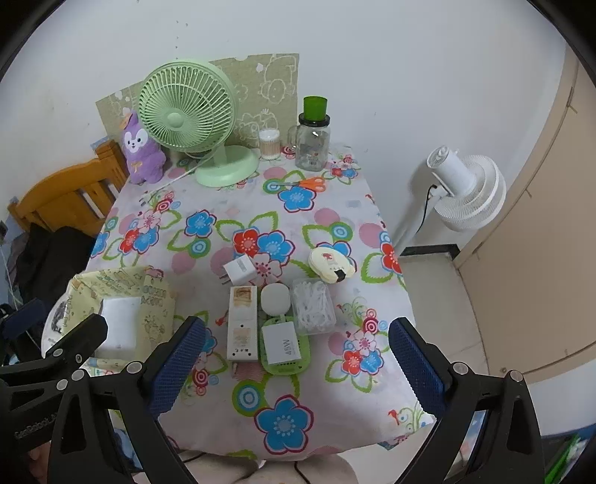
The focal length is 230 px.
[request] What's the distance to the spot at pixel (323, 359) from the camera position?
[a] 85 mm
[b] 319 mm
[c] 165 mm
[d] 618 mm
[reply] [b] 319 mm
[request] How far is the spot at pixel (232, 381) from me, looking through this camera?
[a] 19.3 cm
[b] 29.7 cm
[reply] [b] 29.7 cm
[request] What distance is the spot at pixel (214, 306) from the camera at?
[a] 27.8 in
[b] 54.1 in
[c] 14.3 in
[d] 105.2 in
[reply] [c] 14.3 in
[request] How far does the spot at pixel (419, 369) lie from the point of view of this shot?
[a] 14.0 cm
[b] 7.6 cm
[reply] [b] 7.6 cm
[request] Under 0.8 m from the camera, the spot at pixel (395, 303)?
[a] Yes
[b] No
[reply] [a] Yes
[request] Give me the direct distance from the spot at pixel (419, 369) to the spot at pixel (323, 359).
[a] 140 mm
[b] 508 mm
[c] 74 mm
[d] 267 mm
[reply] [d] 267 mm
